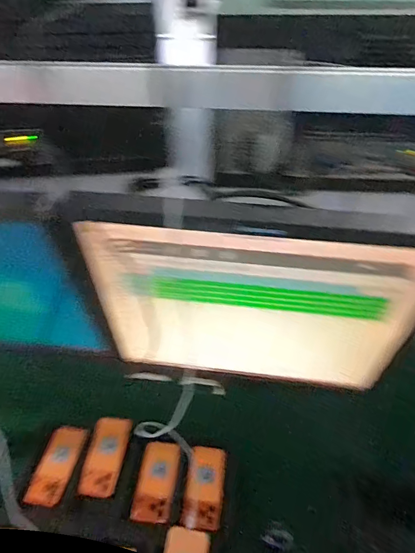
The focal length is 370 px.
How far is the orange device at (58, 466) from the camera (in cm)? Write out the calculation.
Edge pixels: (73, 427), (38, 505)
Actual span ≈ 20.1 cm
Span in the image = √((73 − 38)² + (505 − 427)²) = 85 px
Distance from the camera = focal length × actual span ÷ span in the image = 370 × 20.1 ÷ 85 = 87.5 cm
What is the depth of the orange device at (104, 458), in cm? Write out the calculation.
Edge pixels: (115, 418), (94, 498)
Actual span ≈ 19.3 cm
Span in the image = √((115 − 94)² + (498 − 418)²) = 83 px
Distance from the camera = focal length × actual span ÷ span in the image = 370 × 19.3 ÷ 83 = 86.0 cm
